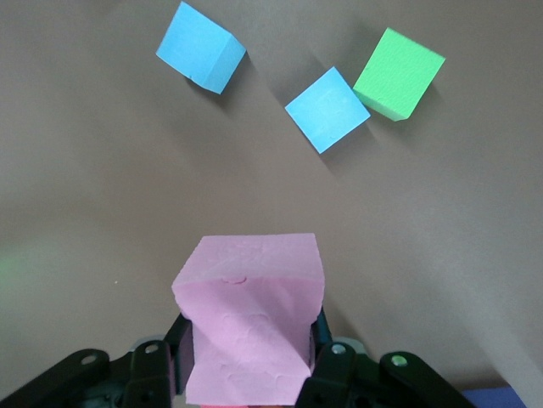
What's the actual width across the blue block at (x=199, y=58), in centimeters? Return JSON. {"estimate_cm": 8.1}
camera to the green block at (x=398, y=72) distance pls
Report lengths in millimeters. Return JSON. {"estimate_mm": 302}
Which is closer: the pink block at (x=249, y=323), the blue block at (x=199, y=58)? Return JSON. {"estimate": "pink block"}
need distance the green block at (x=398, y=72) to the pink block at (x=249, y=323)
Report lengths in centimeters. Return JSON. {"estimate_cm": 27.1}
